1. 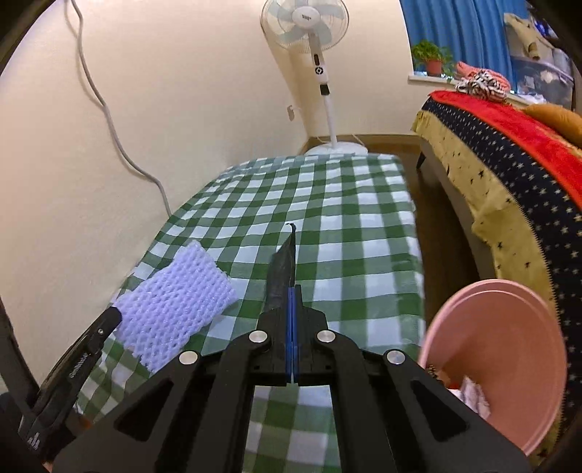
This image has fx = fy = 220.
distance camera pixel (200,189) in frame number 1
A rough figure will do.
54cm
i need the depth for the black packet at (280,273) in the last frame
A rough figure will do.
14cm
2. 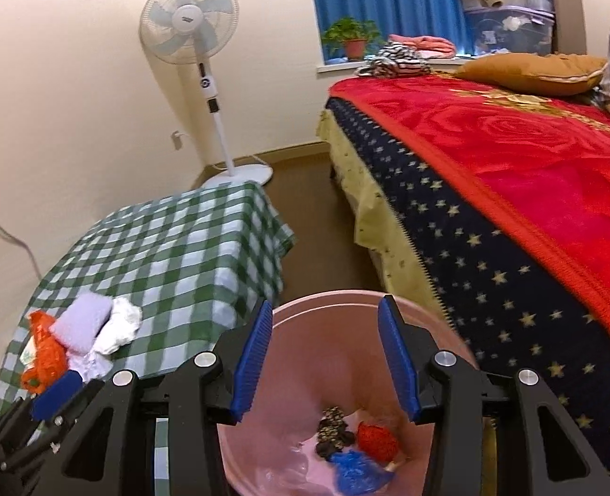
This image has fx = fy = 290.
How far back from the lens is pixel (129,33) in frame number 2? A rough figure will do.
75cm
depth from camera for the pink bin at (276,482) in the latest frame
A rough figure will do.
27cm
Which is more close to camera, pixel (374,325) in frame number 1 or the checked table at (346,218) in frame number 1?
Pixel (374,325) in frame number 1
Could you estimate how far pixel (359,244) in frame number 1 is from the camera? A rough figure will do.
28cm
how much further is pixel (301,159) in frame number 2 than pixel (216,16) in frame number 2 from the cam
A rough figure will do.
73cm
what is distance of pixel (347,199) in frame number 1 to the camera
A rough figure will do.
36cm
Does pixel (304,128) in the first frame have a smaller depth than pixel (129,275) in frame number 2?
Nope
